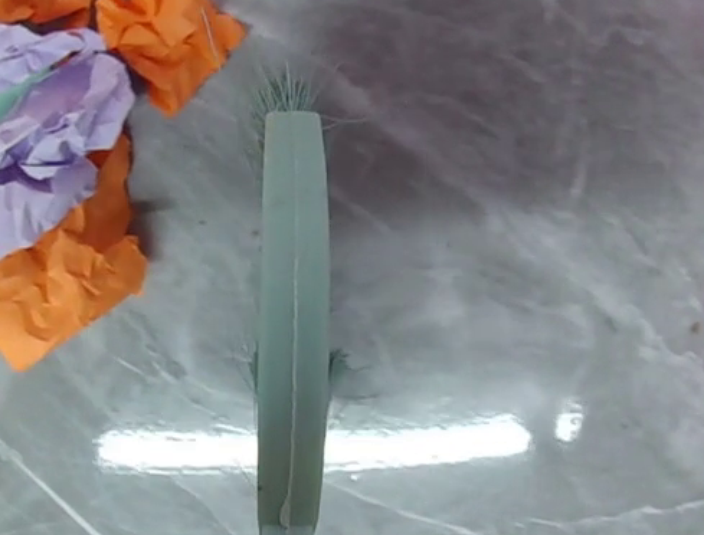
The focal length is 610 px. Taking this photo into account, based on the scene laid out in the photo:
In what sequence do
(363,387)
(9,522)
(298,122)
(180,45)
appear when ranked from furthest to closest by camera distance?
(9,522) > (363,387) > (180,45) > (298,122)

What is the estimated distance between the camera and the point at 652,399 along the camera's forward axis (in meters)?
0.201

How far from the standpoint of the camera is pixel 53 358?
0.696 ft

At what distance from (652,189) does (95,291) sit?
188 mm

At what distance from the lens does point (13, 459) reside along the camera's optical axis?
22.1 cm

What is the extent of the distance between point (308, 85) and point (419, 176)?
0.152 ft

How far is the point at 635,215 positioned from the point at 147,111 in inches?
6.75

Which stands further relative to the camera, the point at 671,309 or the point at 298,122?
the point at 671,309

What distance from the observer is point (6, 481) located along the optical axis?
8.79 inches

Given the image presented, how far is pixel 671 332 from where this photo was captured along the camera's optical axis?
197 mm

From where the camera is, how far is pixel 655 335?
19.8 centimetres

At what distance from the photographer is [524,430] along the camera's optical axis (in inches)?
8.10

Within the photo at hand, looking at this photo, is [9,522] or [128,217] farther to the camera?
[9,522]

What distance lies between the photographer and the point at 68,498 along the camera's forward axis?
8.73 inches

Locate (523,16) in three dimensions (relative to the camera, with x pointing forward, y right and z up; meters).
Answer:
(0.185, 0.059, 0.084)

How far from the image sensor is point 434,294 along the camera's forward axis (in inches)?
7.88

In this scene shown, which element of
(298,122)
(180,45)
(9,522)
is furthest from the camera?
(9,522)

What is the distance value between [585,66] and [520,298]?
0.269 feet

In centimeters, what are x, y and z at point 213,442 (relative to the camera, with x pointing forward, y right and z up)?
(21.3, -5.0, -6.4)

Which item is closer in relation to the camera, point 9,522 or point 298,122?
point 298,122

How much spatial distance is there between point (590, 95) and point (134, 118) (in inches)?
6.15

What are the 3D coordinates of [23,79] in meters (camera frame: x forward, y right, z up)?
(0.182, -0.112, 0.067)
